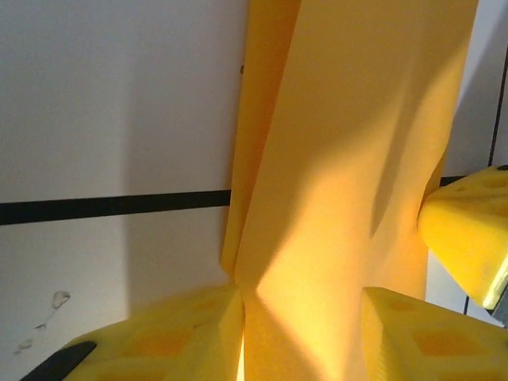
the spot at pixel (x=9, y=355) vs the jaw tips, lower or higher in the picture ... lower
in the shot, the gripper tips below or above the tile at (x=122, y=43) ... below
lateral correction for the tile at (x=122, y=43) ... left
